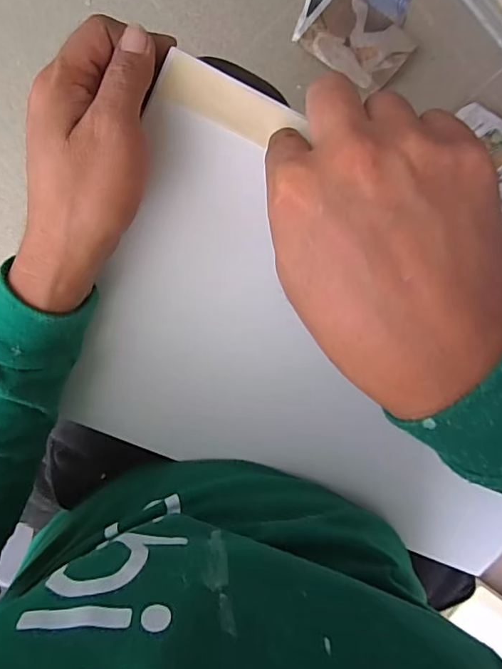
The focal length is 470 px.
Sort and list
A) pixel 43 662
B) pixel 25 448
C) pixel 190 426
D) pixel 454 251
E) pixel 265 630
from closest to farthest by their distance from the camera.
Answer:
pixel 454 251, pixel 43 662, pixel 265 630, pixel 25 448, pixel 190 426

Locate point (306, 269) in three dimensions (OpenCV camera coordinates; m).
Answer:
(0.021, -0.026, 0.181)

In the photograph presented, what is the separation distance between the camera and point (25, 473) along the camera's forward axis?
11.87 inches

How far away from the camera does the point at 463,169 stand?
0.164 metres

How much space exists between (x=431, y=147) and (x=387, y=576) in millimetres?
264

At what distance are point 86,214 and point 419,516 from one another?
384 mm

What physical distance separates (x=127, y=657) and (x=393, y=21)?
82.4 centimetres

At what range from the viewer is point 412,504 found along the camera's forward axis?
1.452 feet

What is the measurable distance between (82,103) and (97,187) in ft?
0.139

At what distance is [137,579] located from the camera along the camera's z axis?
0.781 ft

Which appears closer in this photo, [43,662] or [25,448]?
[43,662]

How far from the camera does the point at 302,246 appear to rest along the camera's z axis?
0.178 meters

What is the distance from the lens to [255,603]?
0.827 ft

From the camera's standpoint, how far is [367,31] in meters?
0.670

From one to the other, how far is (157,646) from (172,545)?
0.060 metres

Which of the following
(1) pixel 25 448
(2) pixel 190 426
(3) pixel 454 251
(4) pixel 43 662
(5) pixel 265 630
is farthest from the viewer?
(2) pixel 190 426

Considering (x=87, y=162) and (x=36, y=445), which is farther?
(x=36, y=445)

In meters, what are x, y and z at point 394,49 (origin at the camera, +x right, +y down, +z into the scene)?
(0.222, -0.443, 0.681)

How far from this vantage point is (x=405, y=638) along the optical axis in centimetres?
26.5

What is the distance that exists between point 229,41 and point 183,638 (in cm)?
74.4

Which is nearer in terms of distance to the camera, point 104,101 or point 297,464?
point 104,101

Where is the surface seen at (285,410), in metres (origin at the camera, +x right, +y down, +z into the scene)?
(0.024, 0.053, 0.365)

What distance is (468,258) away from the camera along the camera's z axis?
16.7cm
